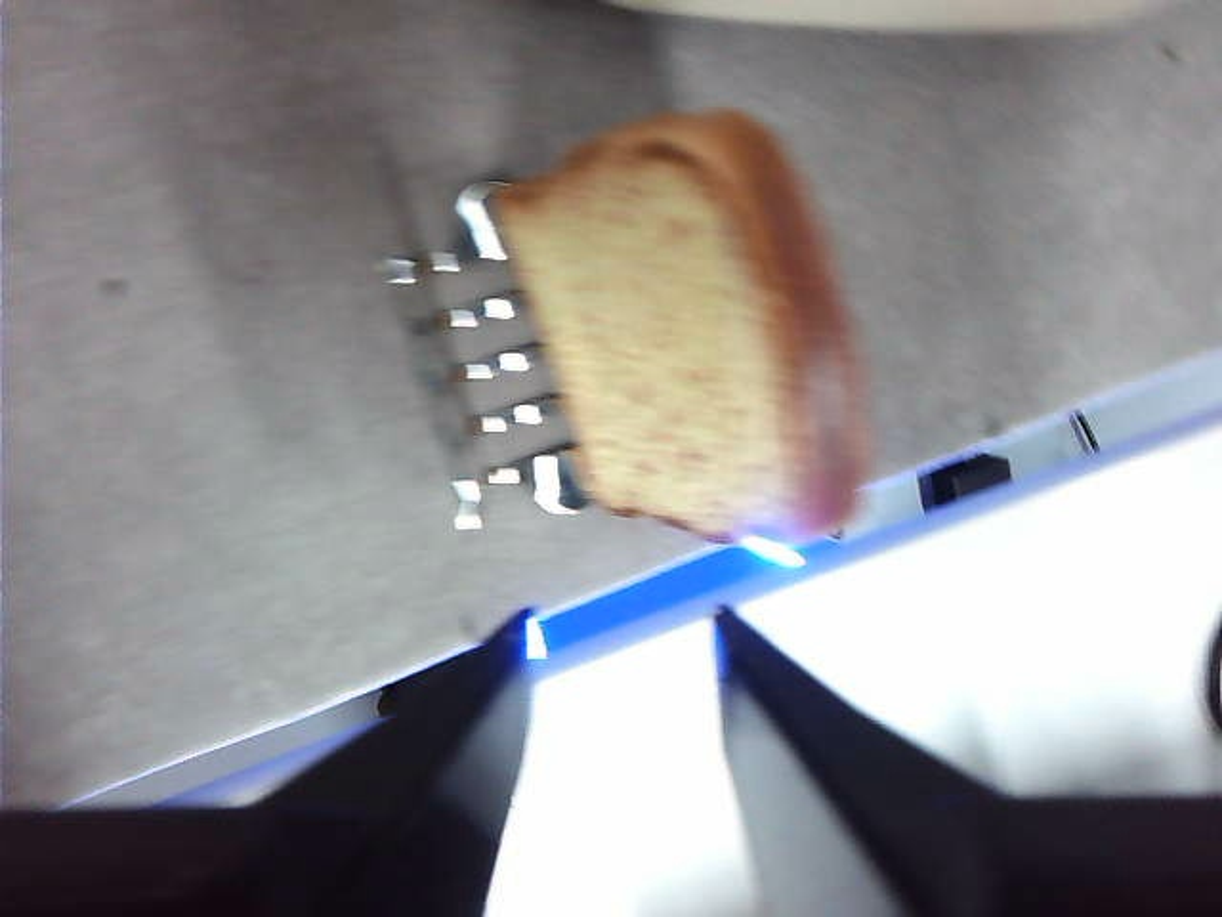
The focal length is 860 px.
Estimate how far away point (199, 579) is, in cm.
28.7
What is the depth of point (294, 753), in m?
0.31
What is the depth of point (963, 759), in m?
0.38
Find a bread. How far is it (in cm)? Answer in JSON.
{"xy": [669, 256], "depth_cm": 19.7}
